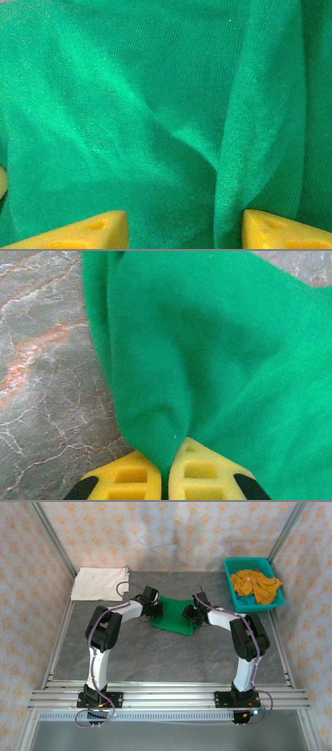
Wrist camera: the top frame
**Question:** Within 2 centimetres, is the end effector aimed at the green cloth seen at (129,89)?
**Answer:** no

**Question:** the depth at the green cloth seen at (129,89) in cm? Spell it out.
**Answer:** eleven centimetres

